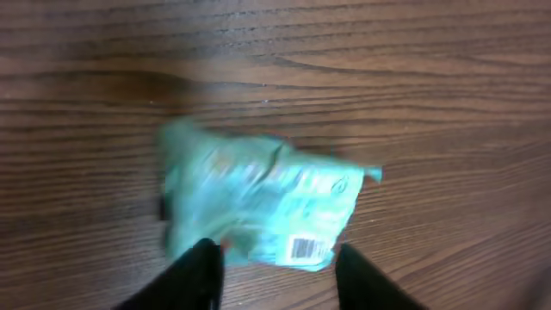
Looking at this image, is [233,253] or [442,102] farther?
[442,102]

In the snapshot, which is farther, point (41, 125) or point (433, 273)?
point (433, 273)

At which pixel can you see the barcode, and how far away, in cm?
[306, 248], 16.8 cm

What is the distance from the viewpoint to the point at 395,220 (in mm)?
217

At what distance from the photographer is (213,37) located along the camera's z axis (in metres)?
0.138

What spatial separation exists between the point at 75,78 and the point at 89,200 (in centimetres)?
6.1

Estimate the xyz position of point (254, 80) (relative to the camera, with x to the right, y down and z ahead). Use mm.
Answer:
(-12, -40, 150)

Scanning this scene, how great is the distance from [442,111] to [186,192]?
0.593ft

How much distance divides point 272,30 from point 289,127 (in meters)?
0.053

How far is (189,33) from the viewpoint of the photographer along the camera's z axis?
0.134 metres

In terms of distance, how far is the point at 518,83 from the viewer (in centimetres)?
21.4

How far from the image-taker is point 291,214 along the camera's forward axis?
15.9 centimetres

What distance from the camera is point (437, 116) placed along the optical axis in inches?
7.82

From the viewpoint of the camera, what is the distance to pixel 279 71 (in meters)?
0.153

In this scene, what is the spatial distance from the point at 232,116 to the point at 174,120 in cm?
3.0

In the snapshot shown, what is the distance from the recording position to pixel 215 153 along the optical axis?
0.151 m

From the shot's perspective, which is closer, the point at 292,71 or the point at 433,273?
the point at 292,71

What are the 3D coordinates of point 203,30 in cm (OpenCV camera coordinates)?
(-3.6, -6.1, 13.5)
